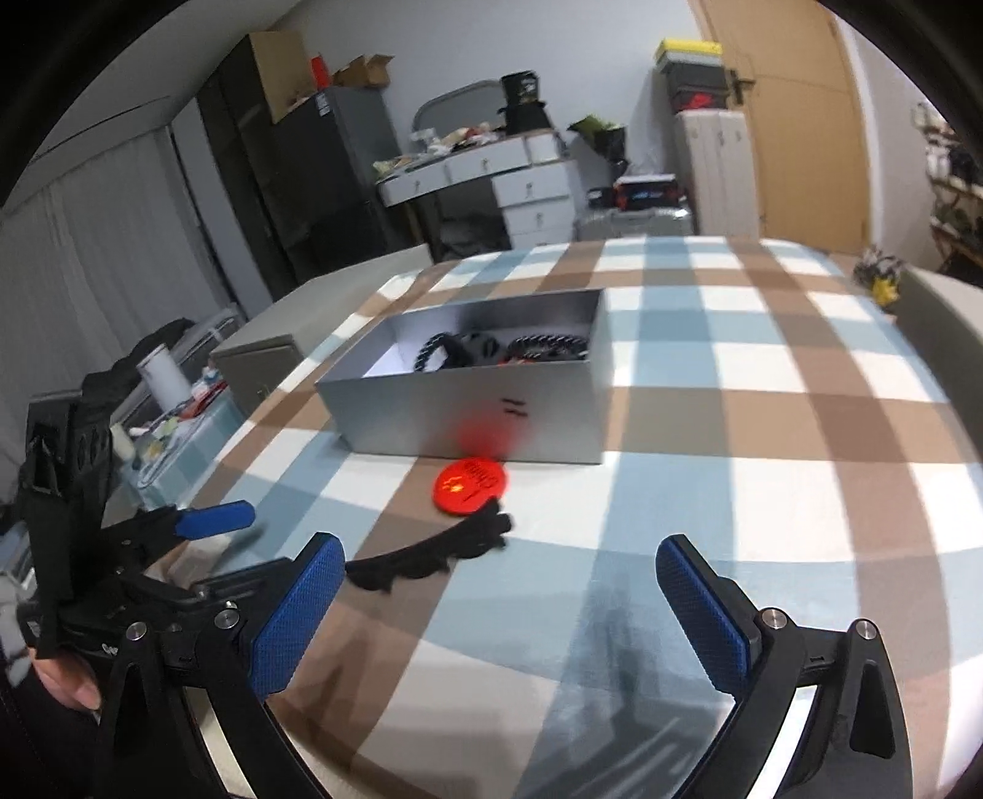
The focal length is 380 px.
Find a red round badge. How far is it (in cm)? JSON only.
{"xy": [469, 481], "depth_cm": 20.8}
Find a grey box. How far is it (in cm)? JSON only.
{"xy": [513, 412], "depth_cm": 19.3}
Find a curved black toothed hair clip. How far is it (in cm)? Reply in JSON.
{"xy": [483, 531], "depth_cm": 17.2}
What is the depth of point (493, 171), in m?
1.411
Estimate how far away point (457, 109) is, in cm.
152.0
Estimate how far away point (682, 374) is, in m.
0.240
